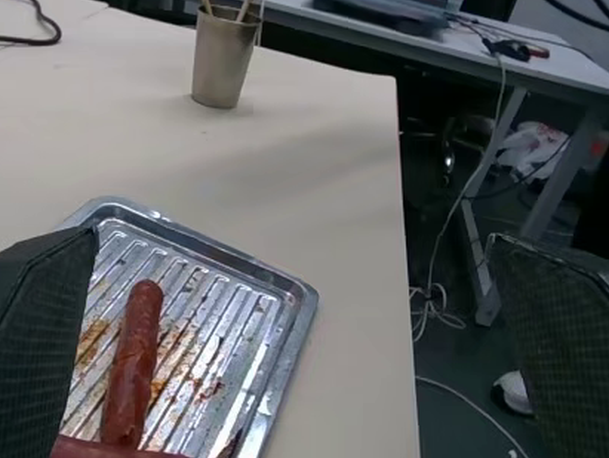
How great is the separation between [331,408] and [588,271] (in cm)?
18.6

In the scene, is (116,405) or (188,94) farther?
(188,94)

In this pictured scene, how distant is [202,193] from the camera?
0.385m

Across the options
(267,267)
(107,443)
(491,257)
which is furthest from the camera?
(267,267)

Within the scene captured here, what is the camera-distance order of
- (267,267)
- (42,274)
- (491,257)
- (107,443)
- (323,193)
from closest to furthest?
(42,274) → (491,257) → (107,443) → (267,267) → (323,193)

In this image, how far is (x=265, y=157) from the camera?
18.22 inches

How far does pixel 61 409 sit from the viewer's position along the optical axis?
83 millimetres

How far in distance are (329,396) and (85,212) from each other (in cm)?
16.9

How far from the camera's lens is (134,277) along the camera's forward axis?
286 mm

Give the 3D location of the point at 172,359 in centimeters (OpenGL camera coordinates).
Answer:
(-5.8, -5.7, -25.0)

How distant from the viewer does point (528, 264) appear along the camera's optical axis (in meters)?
0.090

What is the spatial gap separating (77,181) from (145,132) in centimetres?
10.1

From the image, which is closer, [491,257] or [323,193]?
[491,257]

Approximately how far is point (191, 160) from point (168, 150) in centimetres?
2.2

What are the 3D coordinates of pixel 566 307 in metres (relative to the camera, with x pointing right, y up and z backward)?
(0.035, -0.011, -0.082)

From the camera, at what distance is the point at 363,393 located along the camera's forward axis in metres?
0.262

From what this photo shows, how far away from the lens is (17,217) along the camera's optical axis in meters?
0.309

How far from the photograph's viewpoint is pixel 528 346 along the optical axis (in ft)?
0.300

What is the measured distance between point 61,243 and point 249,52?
48.2cm

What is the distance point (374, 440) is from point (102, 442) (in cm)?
10.7

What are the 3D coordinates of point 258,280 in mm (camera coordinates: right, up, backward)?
(-25, -28, -312)

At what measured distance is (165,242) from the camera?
0.320 meters

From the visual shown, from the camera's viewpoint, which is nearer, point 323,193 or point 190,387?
point 190,387
